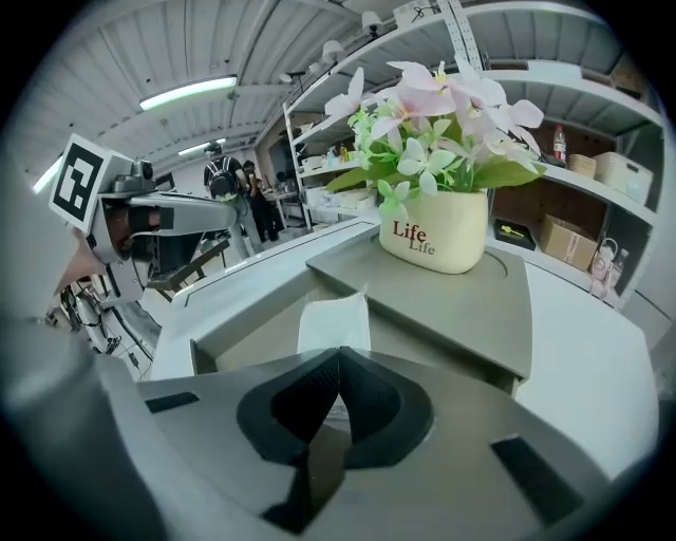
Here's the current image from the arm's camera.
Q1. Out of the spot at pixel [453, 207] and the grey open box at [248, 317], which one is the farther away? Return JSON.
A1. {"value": "grey open box at [248, 317]"}

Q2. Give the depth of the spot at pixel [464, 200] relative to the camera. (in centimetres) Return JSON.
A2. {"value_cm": 10.8}

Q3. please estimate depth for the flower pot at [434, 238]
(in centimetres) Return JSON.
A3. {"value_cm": 13.3}

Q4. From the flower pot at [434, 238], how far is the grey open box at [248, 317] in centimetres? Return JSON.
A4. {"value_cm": 21.0}

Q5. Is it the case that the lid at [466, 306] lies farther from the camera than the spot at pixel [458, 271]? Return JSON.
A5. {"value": false}

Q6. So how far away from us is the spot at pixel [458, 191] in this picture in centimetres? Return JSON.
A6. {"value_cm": 11.8}

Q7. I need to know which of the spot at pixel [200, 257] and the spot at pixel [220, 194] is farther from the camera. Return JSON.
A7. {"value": "spot at pixel [220, 194]"}

